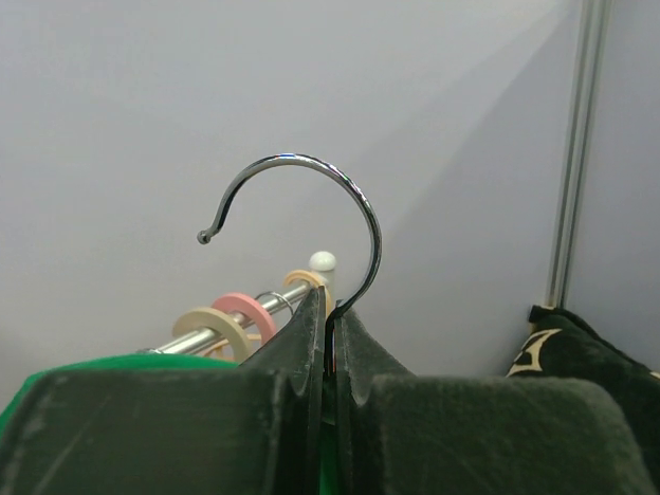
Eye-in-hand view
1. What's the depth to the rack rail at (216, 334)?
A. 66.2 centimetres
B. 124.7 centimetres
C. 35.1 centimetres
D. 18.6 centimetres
C.
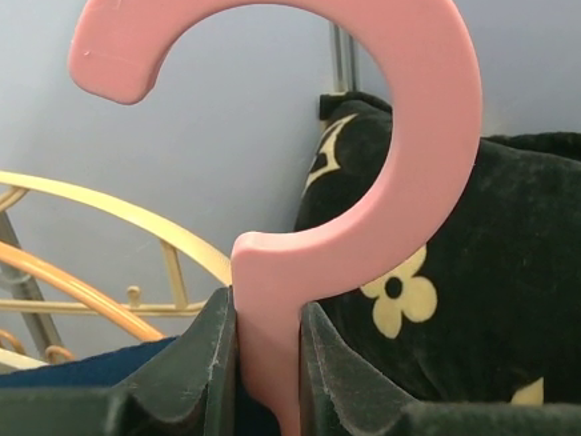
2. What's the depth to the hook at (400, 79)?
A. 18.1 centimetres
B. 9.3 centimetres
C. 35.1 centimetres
B.
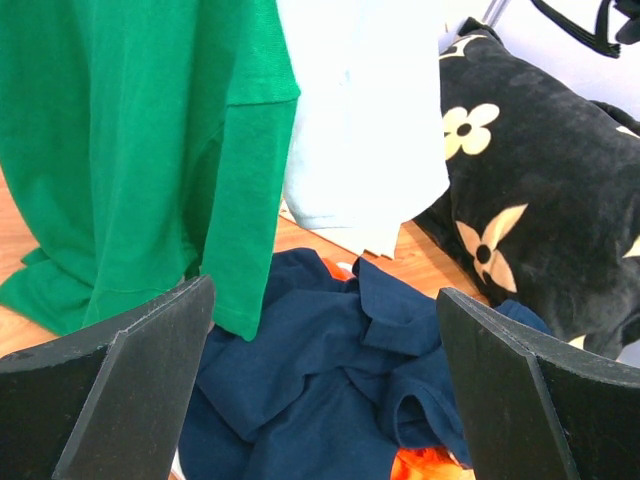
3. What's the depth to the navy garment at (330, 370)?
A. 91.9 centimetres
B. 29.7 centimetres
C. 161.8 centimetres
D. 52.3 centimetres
B.
